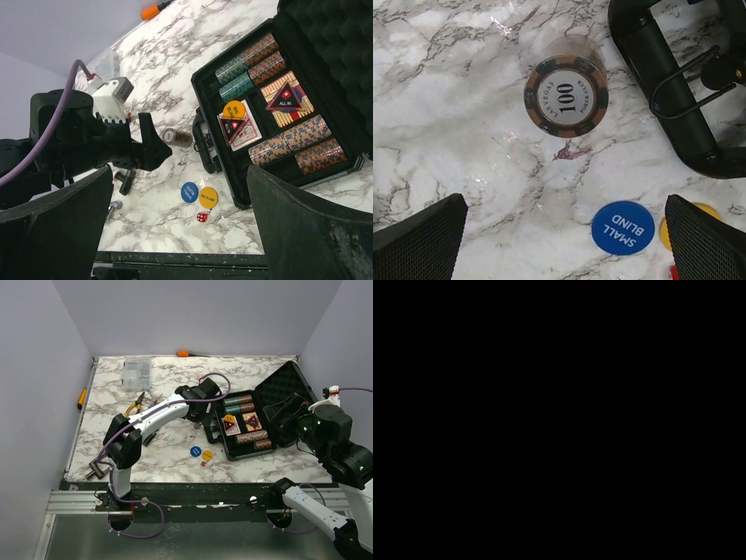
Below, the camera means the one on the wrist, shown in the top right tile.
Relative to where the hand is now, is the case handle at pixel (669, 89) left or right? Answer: right
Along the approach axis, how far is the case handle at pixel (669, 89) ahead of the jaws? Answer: 8.1cm
